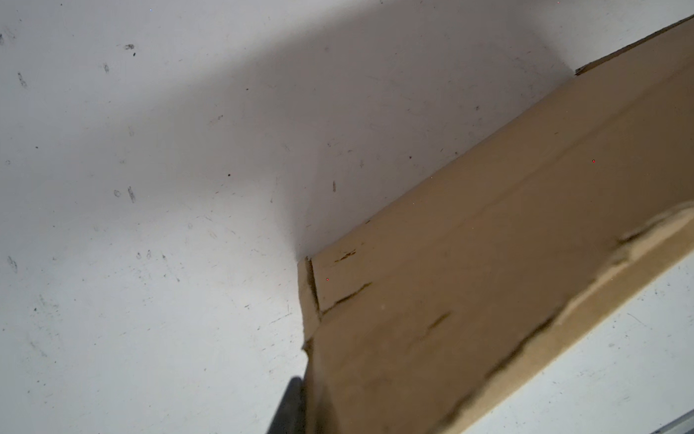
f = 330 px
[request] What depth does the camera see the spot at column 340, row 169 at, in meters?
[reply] I'd say 0.273 m.
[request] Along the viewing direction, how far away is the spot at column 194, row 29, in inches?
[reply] 10.2 in.
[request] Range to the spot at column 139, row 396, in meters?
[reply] The depth is 0.255 m.
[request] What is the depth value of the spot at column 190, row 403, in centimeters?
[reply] It's 26.0 cm away.
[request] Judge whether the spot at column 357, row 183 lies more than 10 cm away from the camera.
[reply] Yes.
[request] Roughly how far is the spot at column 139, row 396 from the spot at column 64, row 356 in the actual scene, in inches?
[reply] Somewhere around 2.5 in.
